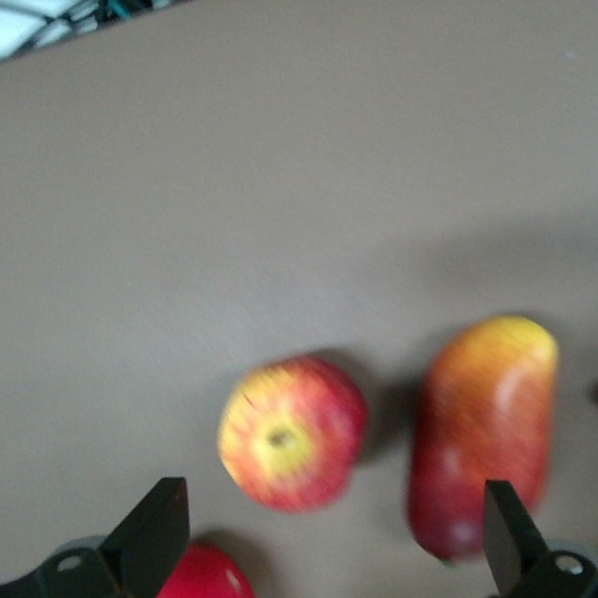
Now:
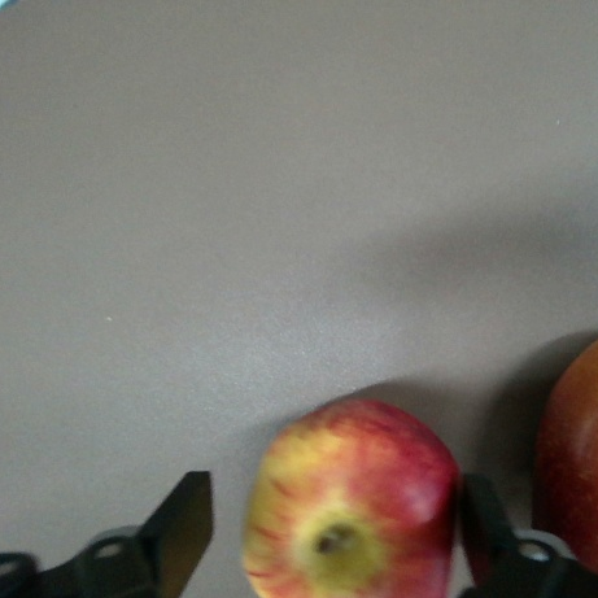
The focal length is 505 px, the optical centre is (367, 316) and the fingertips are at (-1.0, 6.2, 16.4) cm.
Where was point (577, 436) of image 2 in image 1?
[439, 390]
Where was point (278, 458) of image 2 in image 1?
[249, 386]
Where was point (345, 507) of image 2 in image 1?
[290, 420]
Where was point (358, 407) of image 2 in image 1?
[306, 361]
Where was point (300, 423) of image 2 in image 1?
[266, 366]
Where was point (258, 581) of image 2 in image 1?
[231, 463]
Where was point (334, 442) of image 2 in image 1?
[288, 380]
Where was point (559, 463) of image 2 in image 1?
[427, 407]
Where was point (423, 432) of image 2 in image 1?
[347, 381]
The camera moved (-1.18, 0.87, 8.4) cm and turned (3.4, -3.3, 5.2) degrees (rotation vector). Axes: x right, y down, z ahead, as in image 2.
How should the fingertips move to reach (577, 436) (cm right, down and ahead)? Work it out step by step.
Same point in image 1: (439, 390)
Lens distortion: small
With the camera's turn undone = (439, 390) rotated by (-3.4, 3.3, -5.2) degrees = (478, 413)
Disparity in x = 478 − 577 = -99 px
Pixels from centre = 478 − 367 = 111 px
Depth = (focal length × move right − pixels from centre × move ahead) ÷ disparity = (505 × (-1.18) − 111 × 8.4) ÷ (-99) = (-595.9 − 932.4) ÷ (-99) = -1528.3 ÷ (-99) = 15.4 cm
Right of the camera = (x − centre x) × depth ÷ focal length = (577 − 367) × 15.4 ÷ 505 = 6.4 cm
Down from the camera = (y − centre y) × depth ÷ focal length = (436 − 316) × 15.4 ÷ 505 = 3.7 cm
Offset = (right, down, depth) − fingertips = (6.4, 3.7, 15.4) − (-1.0, 6.2, 16.4) = (7.4, -2.5, -1.0) cm
If I closed now, would that point be between the fingertips? no
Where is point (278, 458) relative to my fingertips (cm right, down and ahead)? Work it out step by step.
Same point in image 1: (249, 386)
Lens distortion: small
With the camera's turn undone = (249, 386) rotated by (-3.4, 3.3, -5.2) degrees = (286, 425)
Disparity in y = 425 − 458 = -33 px
Pixels from centre = 425 − 316 = 109 px
Depth = (focal length × move down − pixels from centre × move ahead) ÷ disparity = (505 × 0.87 − 109 × 8.4) ÷ (-33) = (439.35 − 915.6) ÷ (-33) = -476.25 ÷ (-33) = 14.4 cm
Right of the camera = (x − centre x) × depth ÷ focal length = (278 − 367) × 14.4 ÷ 505 = -2.5 cm
Down from the camera = (y − centre y) × depth ÷ focal length = (458 − 316) × 14.4 ÷ 505 = 4.0 cm
Offset = (right, down, depth) − fingertips = (-2.5, 4.0, 14.4) − (-1.0, 6.2, 16.4) = (-1.5, -2.2, -2.0) cm
If I closed now, would that point be between the fingertips? no
